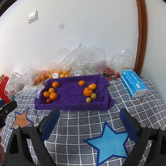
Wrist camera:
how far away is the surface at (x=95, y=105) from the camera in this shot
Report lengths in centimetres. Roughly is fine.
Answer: 30 centimeters
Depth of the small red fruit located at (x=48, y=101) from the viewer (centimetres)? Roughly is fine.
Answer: 36 centimeters
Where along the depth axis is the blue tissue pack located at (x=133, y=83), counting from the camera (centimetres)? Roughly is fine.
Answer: 32 centimeters
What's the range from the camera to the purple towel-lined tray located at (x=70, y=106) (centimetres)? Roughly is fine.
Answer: 31 centimeters
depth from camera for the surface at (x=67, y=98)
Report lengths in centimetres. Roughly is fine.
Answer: 38 centimeters
